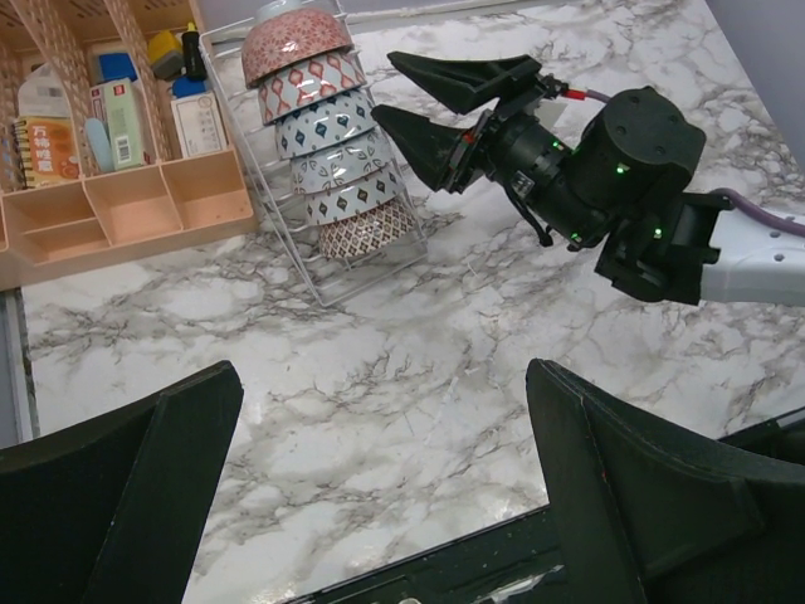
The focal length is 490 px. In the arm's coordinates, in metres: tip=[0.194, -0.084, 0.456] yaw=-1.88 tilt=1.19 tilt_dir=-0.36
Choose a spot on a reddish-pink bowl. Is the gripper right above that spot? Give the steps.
Reddish-pink bowl: pixel (299, 34)
Where the gripper would land: (351, 441)
Offset right in the image ≈ -0.061 m
Offset up in the image ≈ 0.339 m
Image right, in the arm's axes = (cos(yaw), sin(yaw)) = (cos(-1.88), sin(-1.88)) = (-0.304, -0.953)
Image up, in the arm's axes = (-sin(yaw), cos(yaw)) = (0.953, -0.304)
Move = offset right × image right + offset up × image up = -0.061 × (-0.304, -0.953) + 0.339 × (0.953, -0.304) = (0.342, -0.045) m
Target = tip + move = (0.194, -0.084) + (0.342, -0.045) = (0.536, -0.129) m
Distance to move = √(0.342² + (-0.045)²) = 0.345 m
Lined up (within 0.02 m)? 0.345 ≥ 0.02, so no
